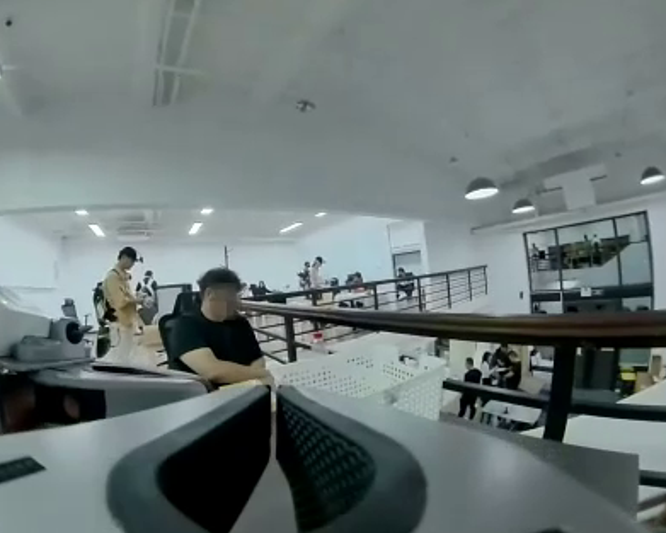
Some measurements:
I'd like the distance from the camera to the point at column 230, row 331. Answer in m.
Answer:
~1.27 meters
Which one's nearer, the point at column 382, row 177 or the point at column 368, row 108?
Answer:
The point at column 368, row 108
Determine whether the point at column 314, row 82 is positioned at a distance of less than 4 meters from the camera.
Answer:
Yes
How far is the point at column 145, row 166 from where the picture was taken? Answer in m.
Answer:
~2.18 meters
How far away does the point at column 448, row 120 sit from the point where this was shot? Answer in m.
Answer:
~3.50 meters
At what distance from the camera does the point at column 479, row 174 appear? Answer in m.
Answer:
~5.13 meters
